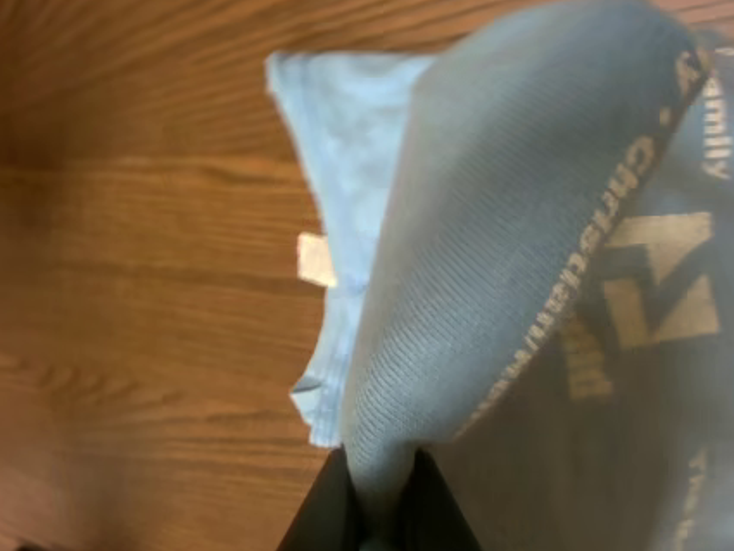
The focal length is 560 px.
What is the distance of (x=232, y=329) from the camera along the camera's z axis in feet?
1.22

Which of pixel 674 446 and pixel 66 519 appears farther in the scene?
pixel 66 519

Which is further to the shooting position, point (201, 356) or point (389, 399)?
point (201, 356)

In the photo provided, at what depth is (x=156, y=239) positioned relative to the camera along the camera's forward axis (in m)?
0.39

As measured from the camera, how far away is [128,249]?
1.312ft

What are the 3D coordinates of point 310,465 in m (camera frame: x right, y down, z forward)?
(-0.037, 0.125, 0.368)

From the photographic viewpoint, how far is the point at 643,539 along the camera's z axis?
247 mm

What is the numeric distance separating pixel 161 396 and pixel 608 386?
314mm

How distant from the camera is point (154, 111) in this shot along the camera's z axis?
14.23 inches

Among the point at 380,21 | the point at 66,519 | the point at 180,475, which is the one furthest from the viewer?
the point at 66,519

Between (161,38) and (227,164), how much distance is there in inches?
3.48

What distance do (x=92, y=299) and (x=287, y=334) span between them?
178mm

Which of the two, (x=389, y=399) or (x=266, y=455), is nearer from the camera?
(x=389, y=399)

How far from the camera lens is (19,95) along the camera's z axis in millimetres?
416

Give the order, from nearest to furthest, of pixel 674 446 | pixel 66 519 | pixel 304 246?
1. pixel 674 446
2. pixel 304 246
3. pixel 66 519

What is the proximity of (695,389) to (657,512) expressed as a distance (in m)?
0.06

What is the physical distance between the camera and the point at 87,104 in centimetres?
38.7

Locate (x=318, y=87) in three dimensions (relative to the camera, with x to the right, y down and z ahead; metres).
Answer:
(-0.025, -0.099, 0.295)

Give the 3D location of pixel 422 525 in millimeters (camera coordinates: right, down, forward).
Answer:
(7, 30, 67)

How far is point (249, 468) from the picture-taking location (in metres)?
0.39

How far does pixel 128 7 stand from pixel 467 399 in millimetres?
361

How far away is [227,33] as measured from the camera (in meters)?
0.32

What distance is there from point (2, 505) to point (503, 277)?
0.65m
